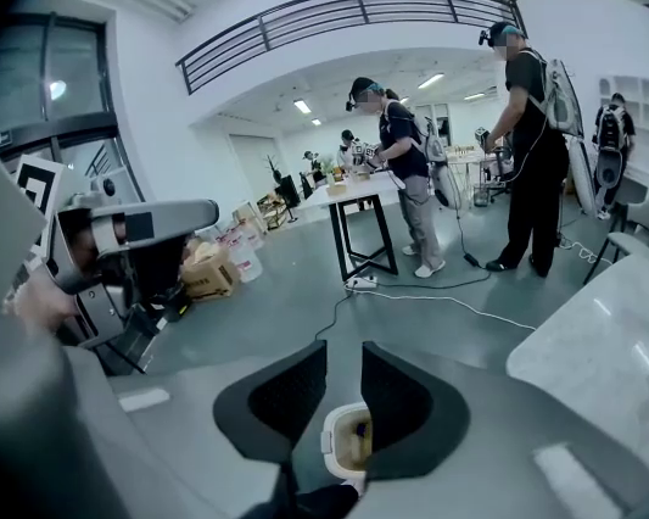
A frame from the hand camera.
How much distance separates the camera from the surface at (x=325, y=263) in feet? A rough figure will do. From the viewpoint of this photo, the surface at (x=325, y=263) is 6 feet away.
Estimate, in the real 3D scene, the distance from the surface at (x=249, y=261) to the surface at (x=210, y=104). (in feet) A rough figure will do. Between the surface at (x=249, y=261) and the surface at (x=210, y=104), the distance is 9 feet.
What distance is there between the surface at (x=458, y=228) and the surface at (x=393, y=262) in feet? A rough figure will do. The estimated distance from the surface at (x=393, y=262) to the surface at (x=458, y=228) is 3 feet.
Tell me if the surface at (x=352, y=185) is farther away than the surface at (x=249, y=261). nope
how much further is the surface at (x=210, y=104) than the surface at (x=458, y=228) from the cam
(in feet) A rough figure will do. Relative to the camera, the surface at (x=210, y=104) is deeper than the surface at (x=458, y=228) by 2 feet.
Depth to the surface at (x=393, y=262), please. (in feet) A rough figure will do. The depth of the surface at (x=393, y=262) is 4 feet.
